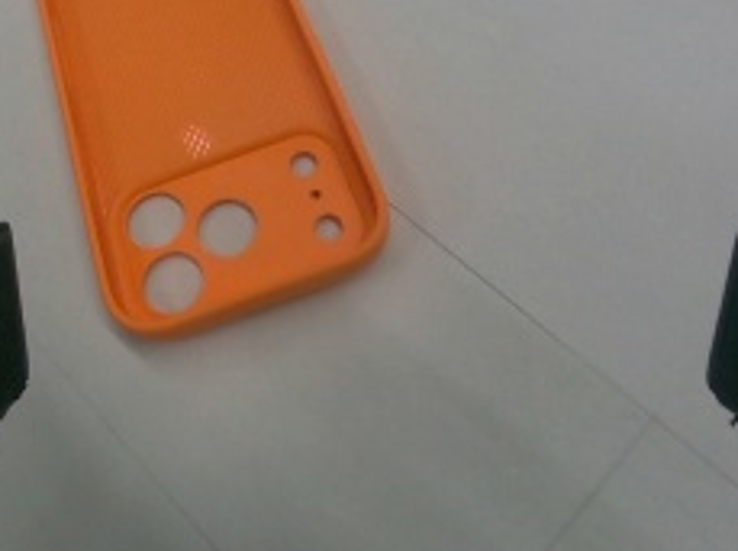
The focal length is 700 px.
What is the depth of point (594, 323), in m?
0.172
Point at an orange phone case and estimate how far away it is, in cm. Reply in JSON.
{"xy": [211, 127], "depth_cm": 20.3}
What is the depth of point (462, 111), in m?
0.198
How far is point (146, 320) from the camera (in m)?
0.182
